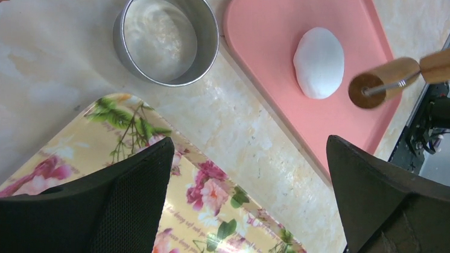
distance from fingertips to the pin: 11cm
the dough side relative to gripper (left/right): right
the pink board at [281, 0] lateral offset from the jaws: 3cm to the right
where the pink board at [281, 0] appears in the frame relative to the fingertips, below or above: above
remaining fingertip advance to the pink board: 18cm
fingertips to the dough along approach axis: 13cm
